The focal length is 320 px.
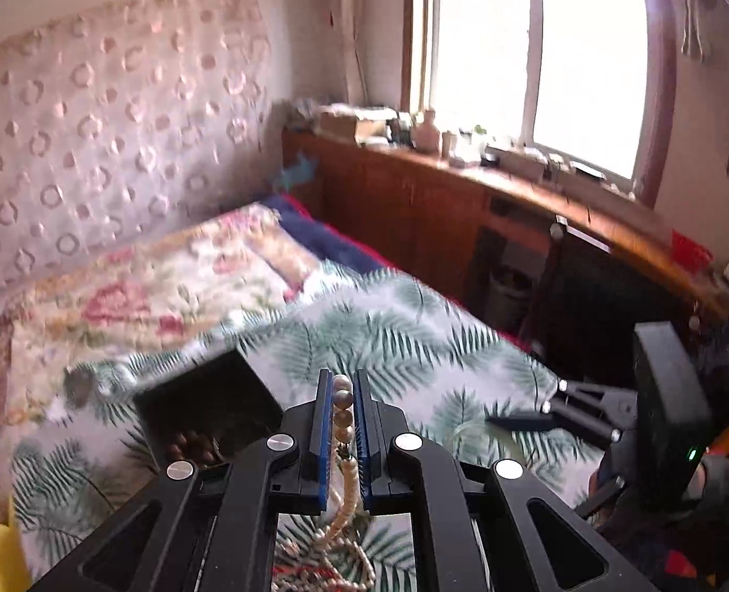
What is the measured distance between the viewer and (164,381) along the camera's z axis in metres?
0.274

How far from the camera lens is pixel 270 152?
203.8 cm

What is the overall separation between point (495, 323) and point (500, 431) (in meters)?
1.485

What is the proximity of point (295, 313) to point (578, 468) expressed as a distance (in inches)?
16.99

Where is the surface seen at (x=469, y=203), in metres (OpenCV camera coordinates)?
(0.461, -0.401, 1.320)

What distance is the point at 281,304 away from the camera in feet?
2.977

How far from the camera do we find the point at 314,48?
1802 millimetres

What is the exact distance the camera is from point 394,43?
5.130 feet

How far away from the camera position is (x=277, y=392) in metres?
0.349

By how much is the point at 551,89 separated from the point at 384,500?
184.7 cm

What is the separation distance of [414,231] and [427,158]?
0.384 metres

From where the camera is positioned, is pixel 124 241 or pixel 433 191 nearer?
pixel 433 191

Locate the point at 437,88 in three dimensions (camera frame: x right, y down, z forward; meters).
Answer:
(0.479, -1.303, 1.699)

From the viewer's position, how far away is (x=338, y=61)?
1763 mm

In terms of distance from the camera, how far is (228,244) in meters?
1.190

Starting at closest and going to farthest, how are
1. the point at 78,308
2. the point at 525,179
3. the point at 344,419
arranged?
1. the point at 344,419
2. the point at 78,308
3. the point at 525,179

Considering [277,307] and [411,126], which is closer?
[277,307]
